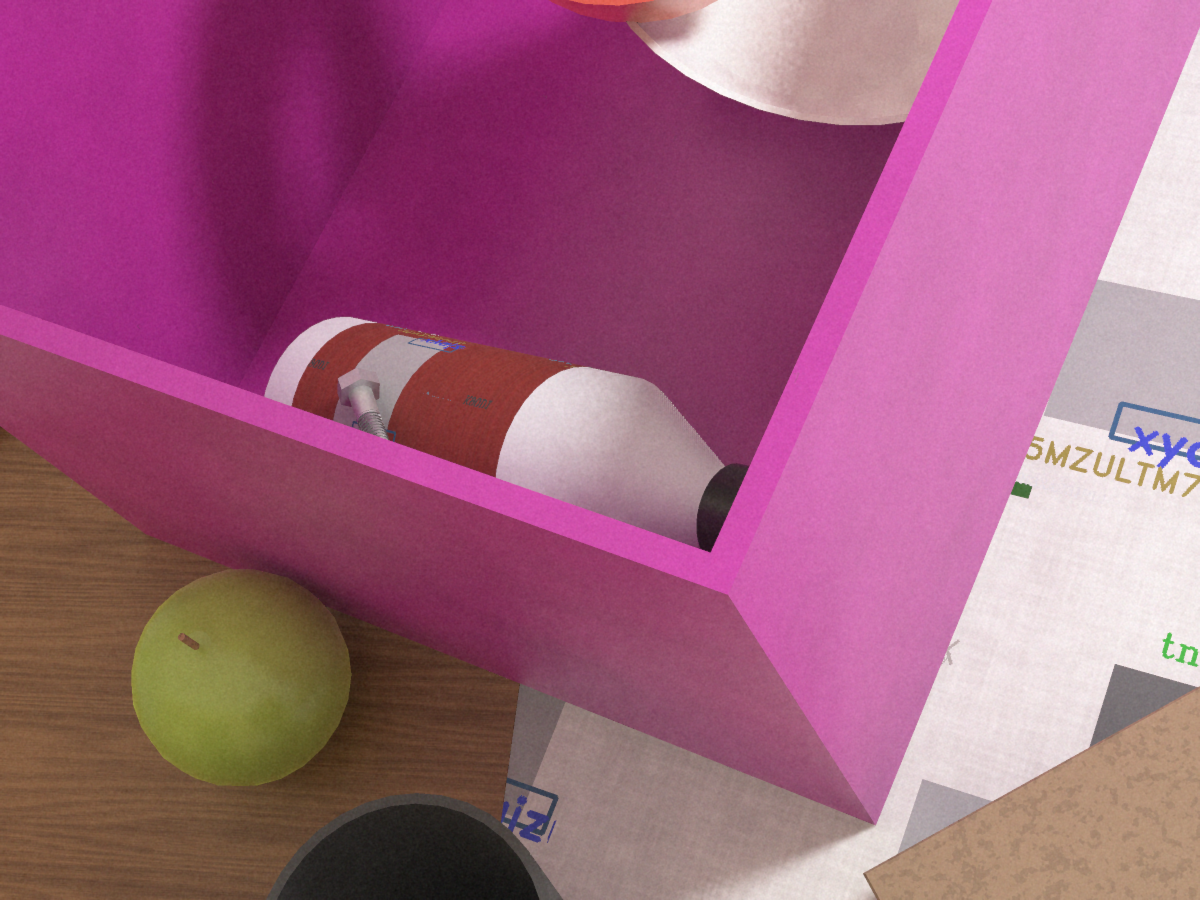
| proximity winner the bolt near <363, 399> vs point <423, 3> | bolt near <363, 399> |
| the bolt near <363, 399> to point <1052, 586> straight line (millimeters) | 231 |
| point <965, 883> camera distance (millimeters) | 546 |
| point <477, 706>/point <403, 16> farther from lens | point <403, 16> |
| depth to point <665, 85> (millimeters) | 728 |
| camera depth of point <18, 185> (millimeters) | 591 |
